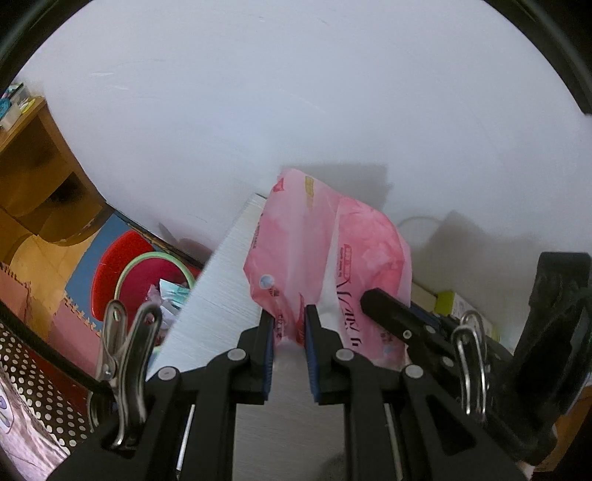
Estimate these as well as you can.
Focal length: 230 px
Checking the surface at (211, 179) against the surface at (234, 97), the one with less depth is the surface at (234, 97).
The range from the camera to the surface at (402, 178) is 20.4 centimeters.
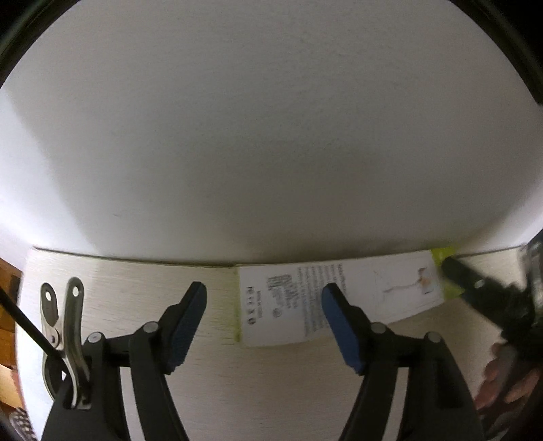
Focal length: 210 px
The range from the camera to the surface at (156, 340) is 6.2 centimeters.
